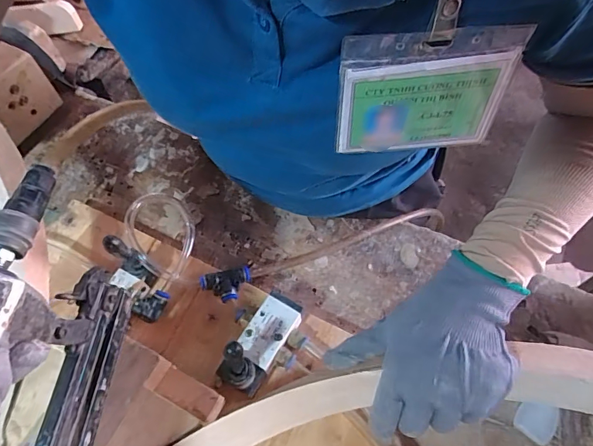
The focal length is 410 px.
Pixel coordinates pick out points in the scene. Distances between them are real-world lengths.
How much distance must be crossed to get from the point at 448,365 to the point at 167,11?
28.7 centimetres

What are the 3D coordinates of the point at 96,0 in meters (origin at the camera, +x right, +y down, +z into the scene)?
(-0.121, -0.134, 0.250)

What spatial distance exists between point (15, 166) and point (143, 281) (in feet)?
0.583

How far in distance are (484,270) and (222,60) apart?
23.5cm

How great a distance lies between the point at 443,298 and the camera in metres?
0.302

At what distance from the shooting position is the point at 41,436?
0.277m

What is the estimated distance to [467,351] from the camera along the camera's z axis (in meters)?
0.283

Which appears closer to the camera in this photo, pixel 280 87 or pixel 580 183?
pixel 280 87

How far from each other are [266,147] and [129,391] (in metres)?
0.226

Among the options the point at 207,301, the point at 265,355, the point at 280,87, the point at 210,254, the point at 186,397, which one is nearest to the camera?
the point at 280,87

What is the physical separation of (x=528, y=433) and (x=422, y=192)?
0.983 ft

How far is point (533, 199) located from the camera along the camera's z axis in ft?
1.047

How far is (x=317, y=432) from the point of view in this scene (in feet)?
1.303

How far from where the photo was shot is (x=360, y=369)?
0.315 meters

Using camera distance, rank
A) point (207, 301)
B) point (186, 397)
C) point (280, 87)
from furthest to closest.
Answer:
point (207, 301), point (186, 397), point (280, 87)

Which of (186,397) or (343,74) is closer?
(343,74)

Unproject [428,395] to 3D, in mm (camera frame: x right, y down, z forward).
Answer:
(89, 116, 280)

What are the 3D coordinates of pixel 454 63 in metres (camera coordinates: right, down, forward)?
(0.088, -0.089, 0.231)

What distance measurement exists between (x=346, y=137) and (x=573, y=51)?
14.1 cm

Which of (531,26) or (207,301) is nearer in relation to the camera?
(531,26)

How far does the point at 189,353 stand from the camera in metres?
0.437

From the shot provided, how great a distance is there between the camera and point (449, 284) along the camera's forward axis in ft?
1.004

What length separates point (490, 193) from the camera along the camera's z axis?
149.8 cm
